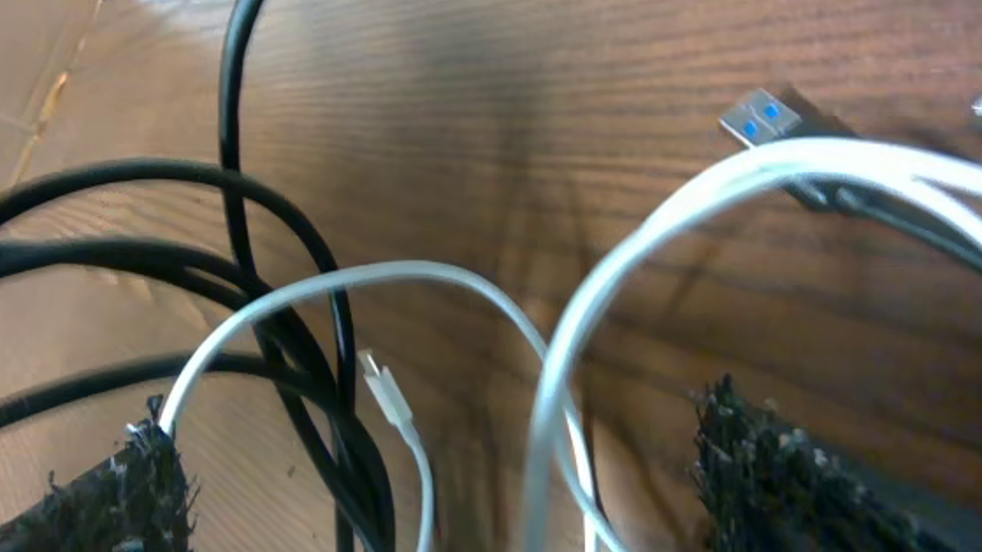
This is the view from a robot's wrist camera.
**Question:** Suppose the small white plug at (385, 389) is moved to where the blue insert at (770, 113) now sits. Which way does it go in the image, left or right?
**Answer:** Right

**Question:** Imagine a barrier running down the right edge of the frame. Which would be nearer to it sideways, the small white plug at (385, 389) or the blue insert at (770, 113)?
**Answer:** The blue insert

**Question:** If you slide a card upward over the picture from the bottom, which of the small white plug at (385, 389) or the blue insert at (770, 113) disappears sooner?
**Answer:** The small white plug

